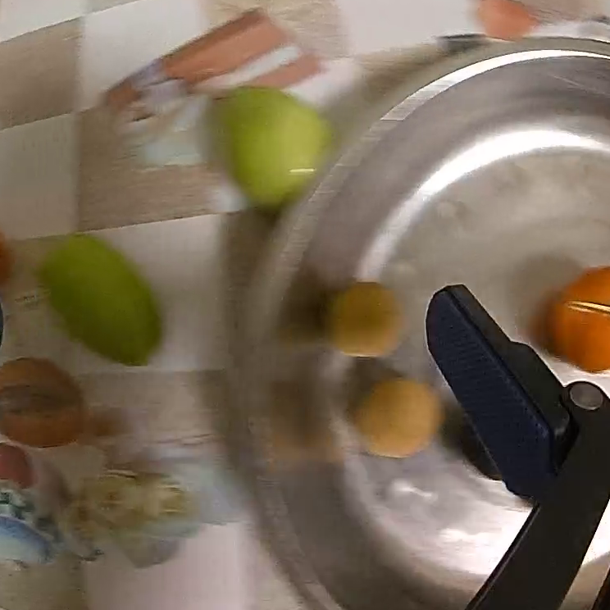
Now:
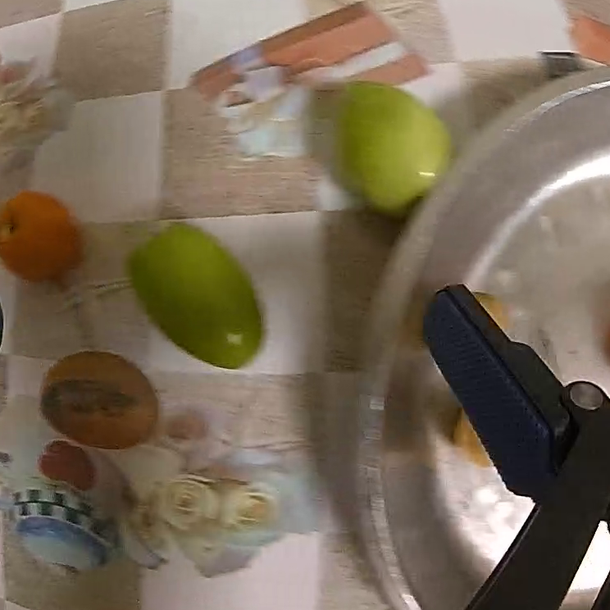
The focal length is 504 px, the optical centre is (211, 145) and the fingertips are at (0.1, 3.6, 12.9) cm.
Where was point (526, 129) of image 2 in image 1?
[411, 116]
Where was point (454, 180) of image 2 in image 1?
[330, 174]
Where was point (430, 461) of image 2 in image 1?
[337, 451]
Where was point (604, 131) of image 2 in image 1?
[505, 109]
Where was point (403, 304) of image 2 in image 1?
[279, 300]
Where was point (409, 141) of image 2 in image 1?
[281, 140]
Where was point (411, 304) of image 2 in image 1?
[289, 299]
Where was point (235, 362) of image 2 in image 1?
[135, 360]
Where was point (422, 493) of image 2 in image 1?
[330, 484]
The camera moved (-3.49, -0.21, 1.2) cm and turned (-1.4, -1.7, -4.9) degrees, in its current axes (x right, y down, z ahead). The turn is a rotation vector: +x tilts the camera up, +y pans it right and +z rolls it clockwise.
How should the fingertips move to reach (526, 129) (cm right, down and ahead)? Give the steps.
In image 1: (411, 116)
Lens distortion: too large to triangulate
Depth by eye ≈ 14.9 cm
Right of the camera ≈ 10.9 cm
Down from the camera ≈ -0.5 cm
Offset = (right, down, depth) − fingertips = (10.9, -0.5, 14.9) − (0.1, 3.6, 12.9) = (10.8, -4.1, 2.0) cm
Would the fingertips close on that exact spot? no
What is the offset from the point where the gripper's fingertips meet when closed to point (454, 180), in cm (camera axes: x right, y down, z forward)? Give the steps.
In image 1: (330, 174)
Lens distortion: too large to triangulate
Depth by eye ≈ 14.6 cm
Right of the camera ≈ 7.7 cm
Down from the camera ≈ 1.1 cm
Offset = (right, down, depth) − fingertips = (7.7, 1.1, 14.6) − (0.1, 3.6, 12.9) = (7.6, -2.5, 1.7) cm
Would the fingertips close on that exact spot? no
